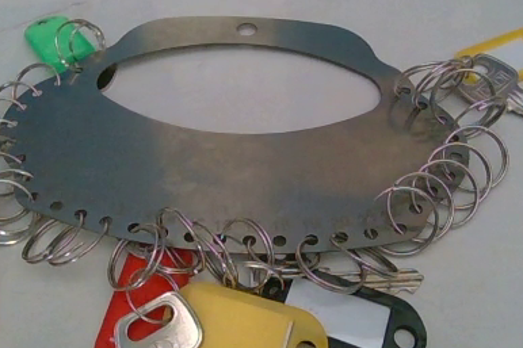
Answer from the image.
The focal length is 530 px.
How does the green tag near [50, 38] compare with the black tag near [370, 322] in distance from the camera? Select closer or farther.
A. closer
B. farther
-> B
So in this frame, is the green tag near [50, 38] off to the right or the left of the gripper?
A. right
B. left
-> B
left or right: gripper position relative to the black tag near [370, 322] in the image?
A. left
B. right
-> A
